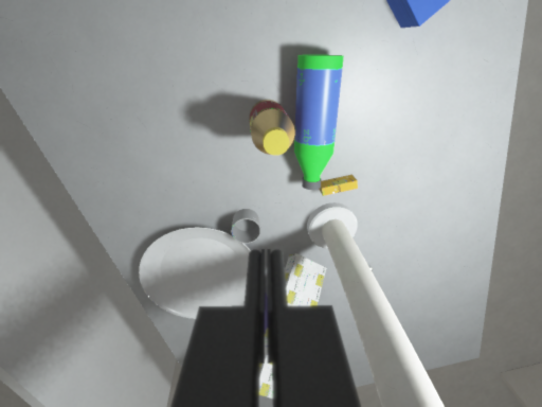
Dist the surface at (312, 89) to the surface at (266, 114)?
around 3.1 inches
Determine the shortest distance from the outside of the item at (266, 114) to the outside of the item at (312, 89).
around 0.4 inches
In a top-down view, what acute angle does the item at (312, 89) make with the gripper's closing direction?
around 90 degrees
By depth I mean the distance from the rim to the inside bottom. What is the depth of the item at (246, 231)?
around 1.4 inches
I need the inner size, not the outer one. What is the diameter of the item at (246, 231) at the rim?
around 1.8 inches
